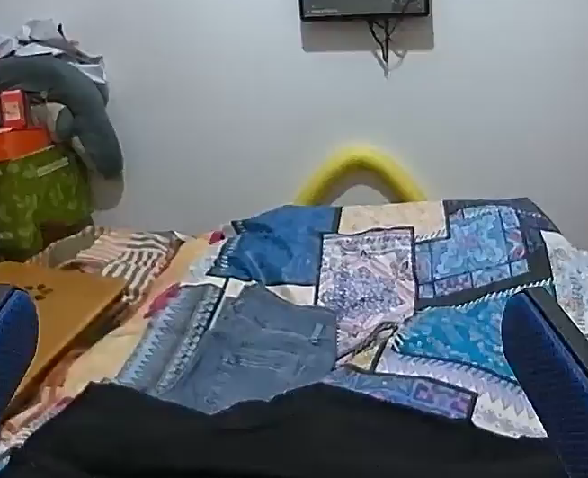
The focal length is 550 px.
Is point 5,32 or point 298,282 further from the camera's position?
point 5,32

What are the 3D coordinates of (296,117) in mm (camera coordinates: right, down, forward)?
(8, -394, 1777)

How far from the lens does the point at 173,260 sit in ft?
3.734

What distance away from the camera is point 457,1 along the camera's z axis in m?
1.535

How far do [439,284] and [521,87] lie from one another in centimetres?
98.5

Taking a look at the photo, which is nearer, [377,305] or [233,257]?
[377,305]

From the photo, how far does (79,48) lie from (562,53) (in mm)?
1652

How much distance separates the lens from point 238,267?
3.291 feet

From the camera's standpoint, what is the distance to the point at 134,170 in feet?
6.465

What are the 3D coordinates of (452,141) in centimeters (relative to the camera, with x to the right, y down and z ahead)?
(50.7, -29.8, 170.4)

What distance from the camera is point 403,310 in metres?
0.896

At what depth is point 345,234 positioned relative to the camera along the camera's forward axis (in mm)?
1038

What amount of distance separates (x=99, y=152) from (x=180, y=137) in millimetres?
295

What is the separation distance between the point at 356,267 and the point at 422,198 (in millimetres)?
881

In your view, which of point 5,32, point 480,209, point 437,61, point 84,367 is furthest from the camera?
point 5,32

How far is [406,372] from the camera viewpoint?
62.3cm

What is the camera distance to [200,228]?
1.998 metres

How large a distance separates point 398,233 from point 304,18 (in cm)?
90.4

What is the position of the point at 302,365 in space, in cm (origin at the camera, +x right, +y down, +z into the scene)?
(1.3, 17.7, 76.5)

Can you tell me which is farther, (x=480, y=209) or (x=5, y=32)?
(x=5, y=32)

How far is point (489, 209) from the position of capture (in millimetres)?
978

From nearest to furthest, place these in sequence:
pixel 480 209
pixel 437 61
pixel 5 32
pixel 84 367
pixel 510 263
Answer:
pixel 84 367 → pixel 510 263 → pixel 480 209 → pixel 437 61 → pixel 5 32

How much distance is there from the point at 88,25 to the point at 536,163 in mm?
1627
